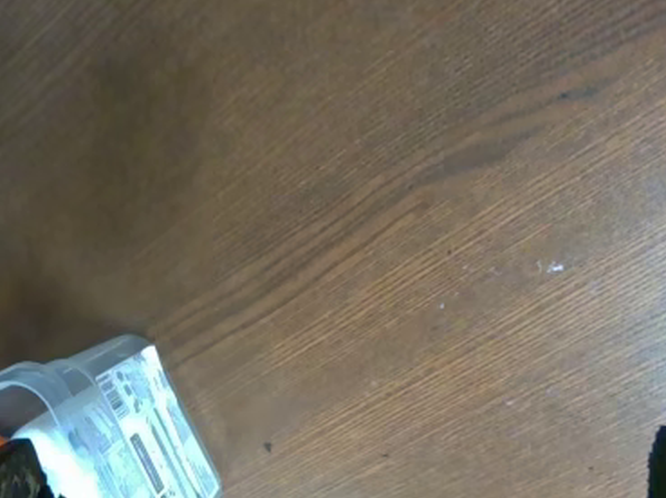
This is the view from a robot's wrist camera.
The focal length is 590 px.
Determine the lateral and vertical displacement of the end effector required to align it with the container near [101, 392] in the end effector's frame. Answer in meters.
You'd move 0.105 m to the left and 0.101 m down.
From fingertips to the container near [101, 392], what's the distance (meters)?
Around 0.210 m, I'd say.
